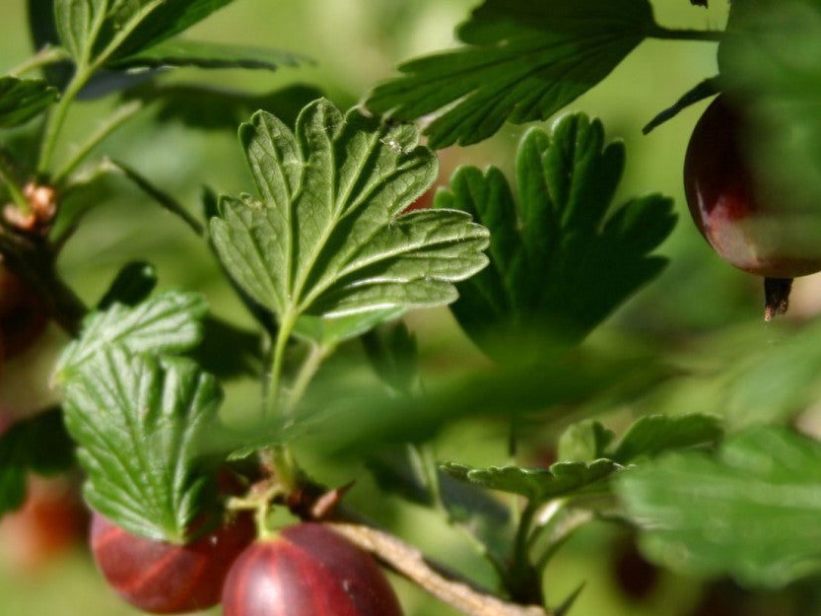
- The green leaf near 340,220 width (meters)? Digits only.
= 0.025
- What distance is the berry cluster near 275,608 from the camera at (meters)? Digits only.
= 0.151
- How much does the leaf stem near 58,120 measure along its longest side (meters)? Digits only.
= 0.012
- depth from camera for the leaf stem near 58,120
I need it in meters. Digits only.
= 0.159
